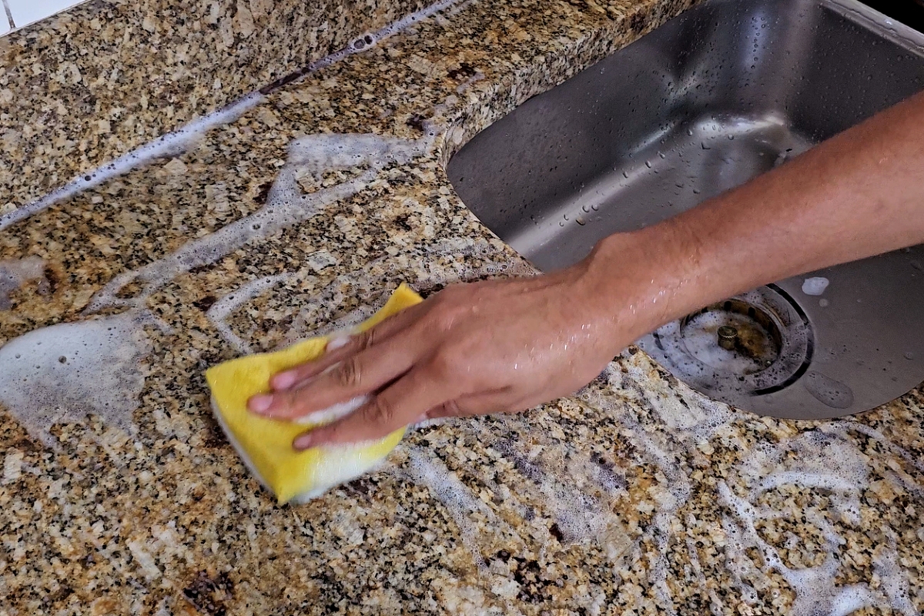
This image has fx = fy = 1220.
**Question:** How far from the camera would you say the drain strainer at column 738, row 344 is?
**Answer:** 0.809 m

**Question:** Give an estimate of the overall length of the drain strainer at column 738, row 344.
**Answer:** 0.110 m

